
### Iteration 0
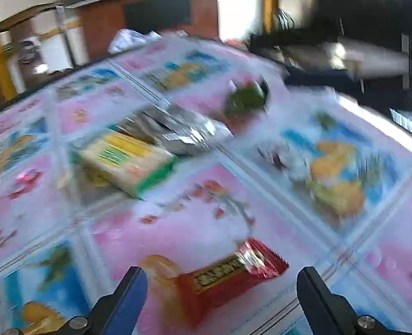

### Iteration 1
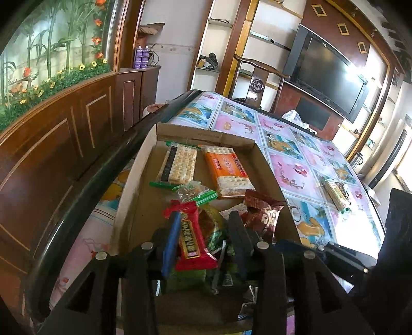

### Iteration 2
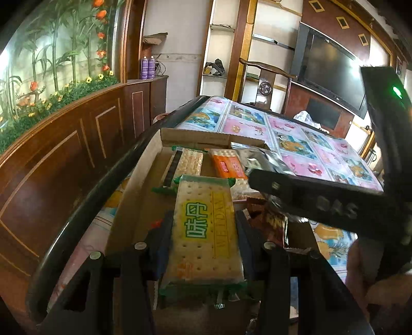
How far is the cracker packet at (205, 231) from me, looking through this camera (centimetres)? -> The cracker packet at (205, 231) sits about 10.3 centimeters away.
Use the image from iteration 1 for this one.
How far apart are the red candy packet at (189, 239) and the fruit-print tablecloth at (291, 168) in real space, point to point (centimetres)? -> Estimated: 32.6 centimeters.
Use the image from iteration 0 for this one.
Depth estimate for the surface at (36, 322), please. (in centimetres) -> Estimated at 12.6 centimeters.
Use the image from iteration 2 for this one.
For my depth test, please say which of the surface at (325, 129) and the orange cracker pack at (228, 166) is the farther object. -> I think the surface at (325, 129).
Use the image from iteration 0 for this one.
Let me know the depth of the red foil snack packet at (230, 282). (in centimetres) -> Approximately 14.0 centimeters.
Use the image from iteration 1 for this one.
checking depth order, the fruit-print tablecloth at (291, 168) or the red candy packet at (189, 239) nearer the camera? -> The red candy packet is closer.
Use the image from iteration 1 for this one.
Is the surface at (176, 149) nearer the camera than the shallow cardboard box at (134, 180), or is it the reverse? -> Closer: the shallow cardboard box at (134, 180)
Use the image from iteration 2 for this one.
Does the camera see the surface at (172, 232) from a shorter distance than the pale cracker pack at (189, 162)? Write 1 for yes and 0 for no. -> 1
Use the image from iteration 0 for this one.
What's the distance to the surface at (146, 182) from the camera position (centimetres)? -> 20.3 centimeters or so.
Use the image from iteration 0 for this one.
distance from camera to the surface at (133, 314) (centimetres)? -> It's about 9.0 centimeters away.
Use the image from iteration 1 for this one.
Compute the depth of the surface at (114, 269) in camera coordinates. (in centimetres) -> Depth: 6.1 centimeters.
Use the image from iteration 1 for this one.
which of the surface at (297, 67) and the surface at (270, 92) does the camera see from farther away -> The surface at (270, 92) lies farther out.
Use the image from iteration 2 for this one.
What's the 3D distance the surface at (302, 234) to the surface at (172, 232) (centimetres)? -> roughly 15.6 centimeters
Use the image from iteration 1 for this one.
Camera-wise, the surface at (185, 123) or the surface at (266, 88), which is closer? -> Going with the surface at (185, 123).
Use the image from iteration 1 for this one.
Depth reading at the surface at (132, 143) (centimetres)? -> It's about 27.1 centimeters away.
